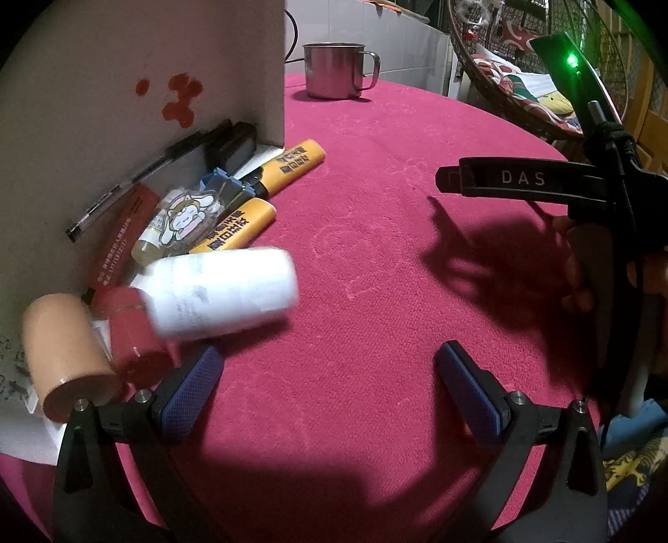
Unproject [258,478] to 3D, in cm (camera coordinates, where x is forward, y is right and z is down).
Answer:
(7.9, -3.0, 8.6)

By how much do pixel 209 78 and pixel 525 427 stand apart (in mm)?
261

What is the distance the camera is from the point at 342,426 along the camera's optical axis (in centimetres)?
9.4

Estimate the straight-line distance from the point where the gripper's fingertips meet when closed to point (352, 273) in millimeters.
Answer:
38

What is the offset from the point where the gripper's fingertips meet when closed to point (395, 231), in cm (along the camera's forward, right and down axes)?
(2.6, 4.2, -6.1)

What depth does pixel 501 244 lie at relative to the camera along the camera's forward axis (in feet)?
0.493

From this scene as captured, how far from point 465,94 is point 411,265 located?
211.5 cm

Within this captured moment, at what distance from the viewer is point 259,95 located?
0.570 feet

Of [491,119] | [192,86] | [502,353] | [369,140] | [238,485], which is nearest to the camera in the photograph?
[238,485]

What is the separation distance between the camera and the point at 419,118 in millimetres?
276

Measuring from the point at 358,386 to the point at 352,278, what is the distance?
0.056m

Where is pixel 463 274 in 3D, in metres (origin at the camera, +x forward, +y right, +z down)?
(0.137, 0.078, 0.001)

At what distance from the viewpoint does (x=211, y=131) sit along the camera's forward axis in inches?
6.61

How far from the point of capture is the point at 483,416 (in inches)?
2.57

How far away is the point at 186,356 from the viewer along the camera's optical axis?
10.9 centimetres

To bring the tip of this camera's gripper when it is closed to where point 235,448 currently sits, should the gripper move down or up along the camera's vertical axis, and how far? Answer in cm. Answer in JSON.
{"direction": "down", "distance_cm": 4.0}

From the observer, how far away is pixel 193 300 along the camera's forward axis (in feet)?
0.295

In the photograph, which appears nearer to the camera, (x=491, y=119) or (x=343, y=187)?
(x=343, y=187)

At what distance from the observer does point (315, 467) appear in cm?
8.3

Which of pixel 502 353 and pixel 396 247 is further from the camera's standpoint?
pixel 396 247

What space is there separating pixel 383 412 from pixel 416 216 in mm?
125

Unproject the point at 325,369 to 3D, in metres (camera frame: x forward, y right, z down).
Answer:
(0.108, -0.002, 0.043)

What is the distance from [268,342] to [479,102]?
2110 mm

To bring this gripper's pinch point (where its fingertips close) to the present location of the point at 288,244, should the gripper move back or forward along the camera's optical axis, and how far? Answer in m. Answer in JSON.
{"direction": "forward", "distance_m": 0.020}

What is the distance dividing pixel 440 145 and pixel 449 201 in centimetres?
10.3

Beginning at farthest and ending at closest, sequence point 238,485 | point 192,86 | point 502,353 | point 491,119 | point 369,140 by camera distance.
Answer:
point 491,119 > point 369,140 > point 192,86 > point 502,353 > point 238,485
